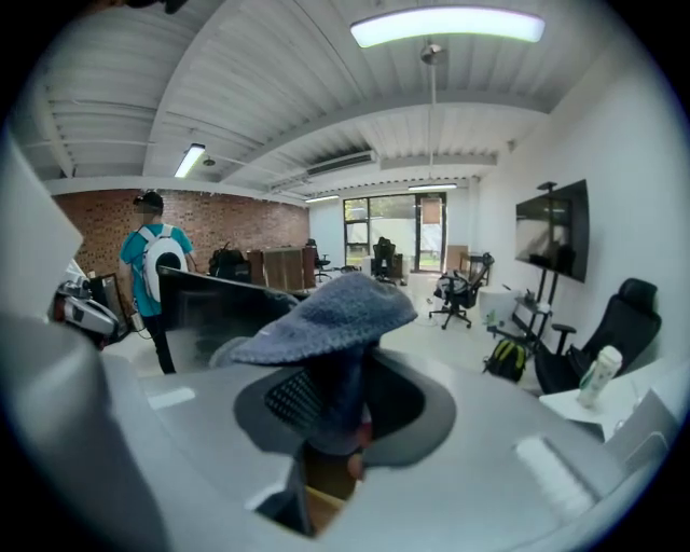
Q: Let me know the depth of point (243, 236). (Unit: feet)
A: 12.0 ft
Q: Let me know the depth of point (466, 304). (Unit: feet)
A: 6.0 ft
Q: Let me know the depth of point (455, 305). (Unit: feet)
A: 6.9 ft
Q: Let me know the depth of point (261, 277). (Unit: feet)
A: 9.3 ft
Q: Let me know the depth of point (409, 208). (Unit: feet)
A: 15.5 ft
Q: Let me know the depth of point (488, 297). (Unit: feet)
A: 6.2 ft
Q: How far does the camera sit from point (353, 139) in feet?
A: 7.5 ft
